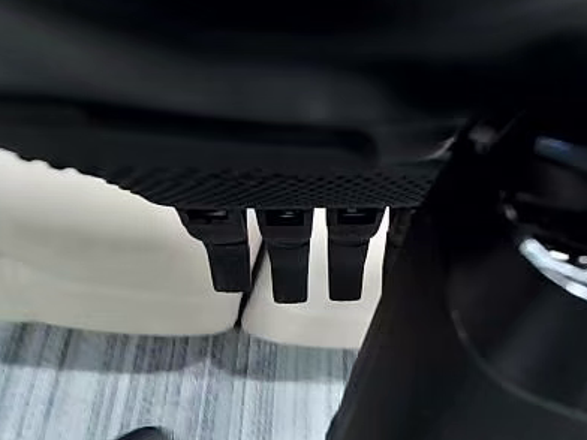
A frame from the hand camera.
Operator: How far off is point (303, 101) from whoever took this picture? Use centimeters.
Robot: 6.3
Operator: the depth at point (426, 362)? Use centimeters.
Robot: 6.7
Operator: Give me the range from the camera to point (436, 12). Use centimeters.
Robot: 5.1
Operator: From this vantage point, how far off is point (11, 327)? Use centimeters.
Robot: 67.8
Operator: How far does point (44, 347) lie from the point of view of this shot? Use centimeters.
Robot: 66.6
